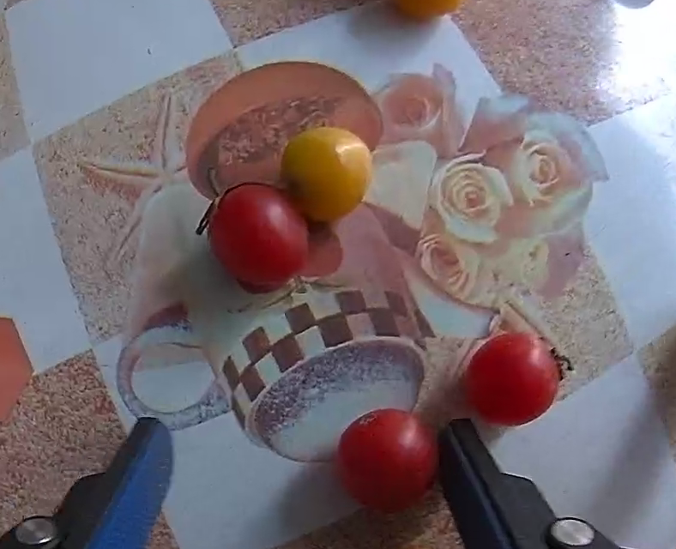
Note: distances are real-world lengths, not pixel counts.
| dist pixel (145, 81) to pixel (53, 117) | 30 millimetres |
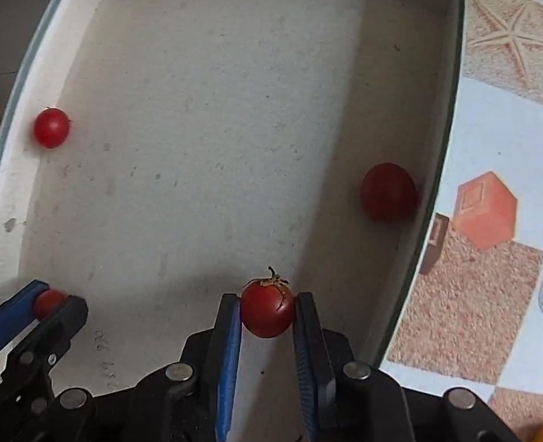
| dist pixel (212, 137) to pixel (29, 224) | 130 millimetres |
